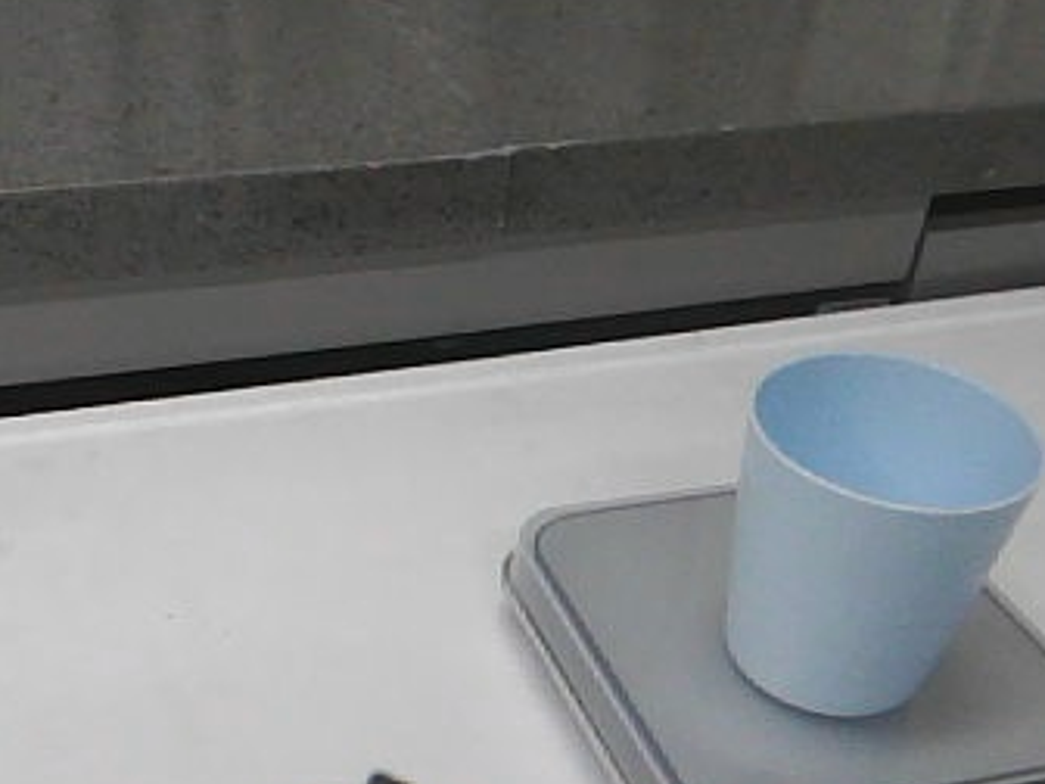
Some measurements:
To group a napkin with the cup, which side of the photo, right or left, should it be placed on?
right
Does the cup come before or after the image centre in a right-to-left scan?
before
